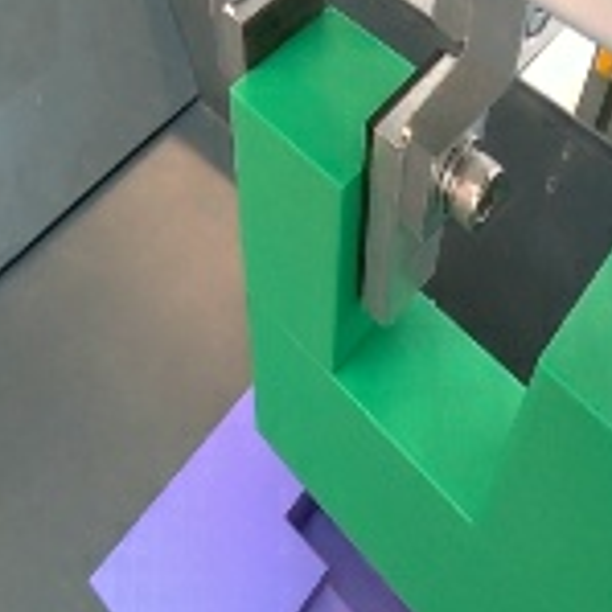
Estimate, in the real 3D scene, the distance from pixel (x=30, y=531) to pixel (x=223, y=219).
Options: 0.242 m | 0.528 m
0.242 m
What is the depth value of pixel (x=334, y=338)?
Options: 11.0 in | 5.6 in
5.6 in
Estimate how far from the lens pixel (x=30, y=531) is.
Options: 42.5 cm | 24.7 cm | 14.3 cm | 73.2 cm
42.5 cm
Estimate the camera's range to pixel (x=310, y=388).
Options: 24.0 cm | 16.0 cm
16.0 cm
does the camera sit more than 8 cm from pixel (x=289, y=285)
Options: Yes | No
Yes
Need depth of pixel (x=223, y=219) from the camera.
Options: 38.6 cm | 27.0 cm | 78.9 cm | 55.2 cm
55.2 cm
